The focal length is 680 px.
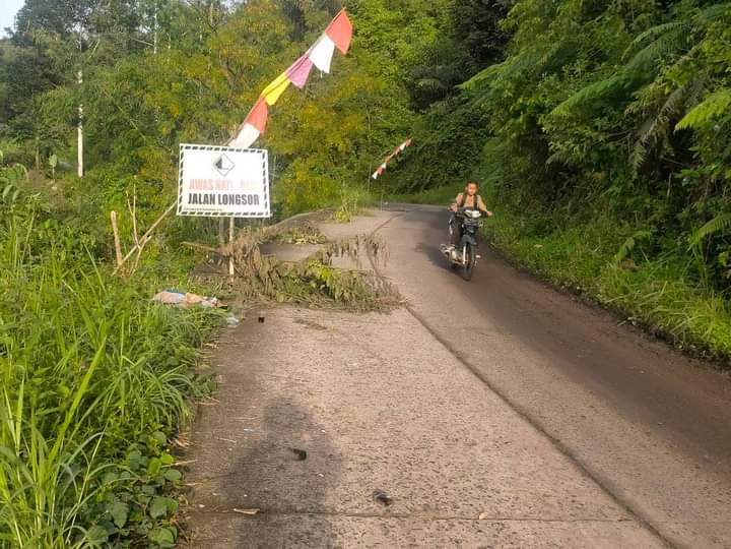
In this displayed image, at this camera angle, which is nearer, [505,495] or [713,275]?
[505,495]

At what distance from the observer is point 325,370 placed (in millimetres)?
5891

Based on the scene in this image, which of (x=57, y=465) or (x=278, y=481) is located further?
(x=278, y=481)

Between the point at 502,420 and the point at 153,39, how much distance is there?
27.6 metres

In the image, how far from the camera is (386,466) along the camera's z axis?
4086mm

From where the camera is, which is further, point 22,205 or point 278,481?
point 22,205

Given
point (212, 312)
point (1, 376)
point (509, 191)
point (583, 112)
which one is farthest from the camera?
point (509, 191)

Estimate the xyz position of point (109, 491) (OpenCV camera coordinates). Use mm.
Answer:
(-1208, 1021, 3225)

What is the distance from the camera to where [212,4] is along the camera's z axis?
22828mm

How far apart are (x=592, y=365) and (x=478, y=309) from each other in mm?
2395

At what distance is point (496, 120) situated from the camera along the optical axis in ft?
54.6

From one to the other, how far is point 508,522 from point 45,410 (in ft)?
7.86

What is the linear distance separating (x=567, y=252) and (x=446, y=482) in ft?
27.7

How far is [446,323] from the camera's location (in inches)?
314

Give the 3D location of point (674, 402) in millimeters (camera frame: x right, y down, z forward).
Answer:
(2592, 1068, 5738)

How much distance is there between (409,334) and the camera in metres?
7.33

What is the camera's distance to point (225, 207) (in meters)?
8.24

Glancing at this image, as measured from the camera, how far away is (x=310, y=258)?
28.8 ft

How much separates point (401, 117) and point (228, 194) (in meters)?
39.5

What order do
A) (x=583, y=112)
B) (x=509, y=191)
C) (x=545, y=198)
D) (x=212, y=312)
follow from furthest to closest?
(x=509, y=191)
(x=545, y=198)
(x=583, y=112)
(x=212, y=312)

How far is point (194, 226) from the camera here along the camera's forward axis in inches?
584

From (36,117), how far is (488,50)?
2679 cm

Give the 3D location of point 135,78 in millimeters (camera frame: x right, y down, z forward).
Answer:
(-7507, -6380, 22344)
